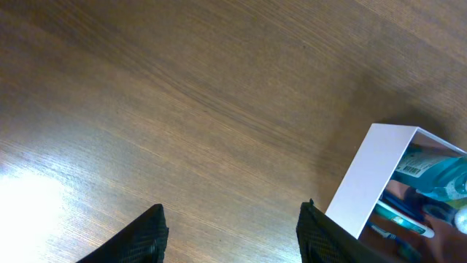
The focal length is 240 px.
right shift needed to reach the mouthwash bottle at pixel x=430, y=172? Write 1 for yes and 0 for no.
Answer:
1
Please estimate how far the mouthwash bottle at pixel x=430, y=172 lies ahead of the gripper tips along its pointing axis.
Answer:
18.4 cm
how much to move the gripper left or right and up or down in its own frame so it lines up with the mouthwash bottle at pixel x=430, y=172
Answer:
right by 26.0 cm; down by 11.1 cm
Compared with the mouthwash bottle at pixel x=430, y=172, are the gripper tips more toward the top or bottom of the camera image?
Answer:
bottom
